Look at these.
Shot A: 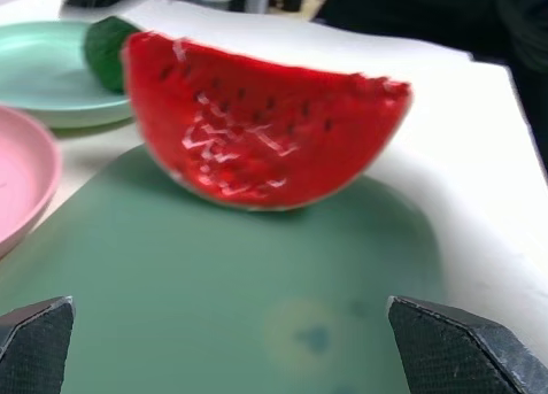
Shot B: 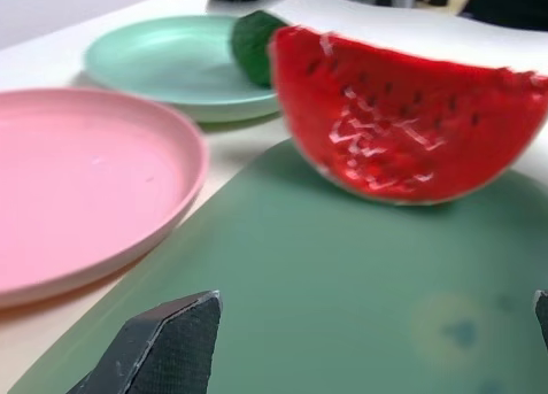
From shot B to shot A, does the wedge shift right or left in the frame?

left

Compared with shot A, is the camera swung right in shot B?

no

